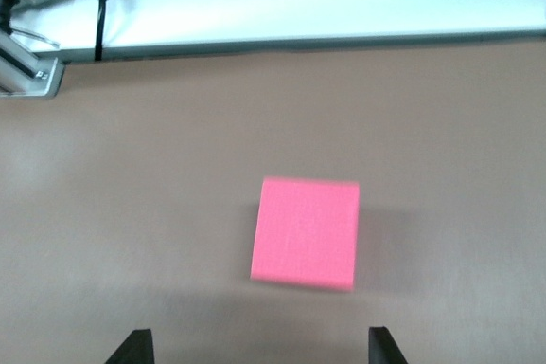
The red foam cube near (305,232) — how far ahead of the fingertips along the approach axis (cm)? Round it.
The red foam cube near (305,232): 5 cm.
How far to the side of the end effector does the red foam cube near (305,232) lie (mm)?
It's 23 mm to the right.
